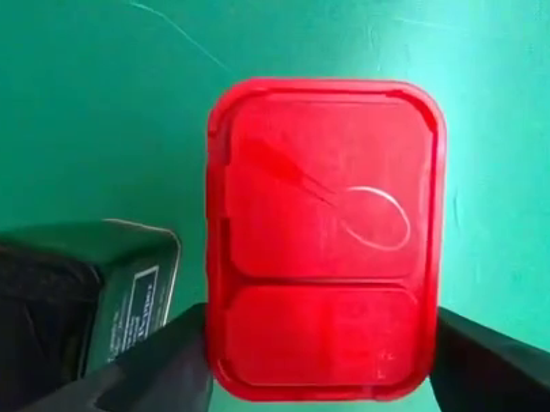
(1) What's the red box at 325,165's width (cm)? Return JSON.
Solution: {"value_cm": 4.6}
